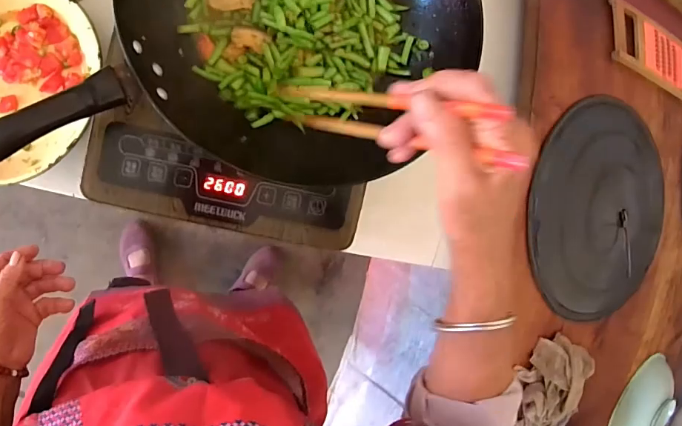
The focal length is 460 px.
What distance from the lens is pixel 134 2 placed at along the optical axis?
0.994 feet

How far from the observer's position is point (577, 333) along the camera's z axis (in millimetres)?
577

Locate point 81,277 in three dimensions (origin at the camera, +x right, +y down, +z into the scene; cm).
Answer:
(-65.3, 17.9, 102.4)

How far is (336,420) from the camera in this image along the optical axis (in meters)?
1.166

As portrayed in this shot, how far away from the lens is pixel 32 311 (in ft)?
1.190

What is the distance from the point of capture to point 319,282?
4.144 ft

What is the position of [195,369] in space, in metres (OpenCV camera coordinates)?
(-0.113, 0.132, 0.347)

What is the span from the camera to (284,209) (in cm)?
44.3

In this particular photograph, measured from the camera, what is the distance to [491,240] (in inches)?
9.88

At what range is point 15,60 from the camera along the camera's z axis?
0.370 meters

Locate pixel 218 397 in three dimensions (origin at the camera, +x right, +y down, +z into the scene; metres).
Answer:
(-0.069, 0.114, 0.255)

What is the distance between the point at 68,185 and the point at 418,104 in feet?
1.197

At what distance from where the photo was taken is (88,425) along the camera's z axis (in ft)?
0.766

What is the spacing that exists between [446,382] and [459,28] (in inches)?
12.07

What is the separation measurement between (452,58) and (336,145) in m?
0.144
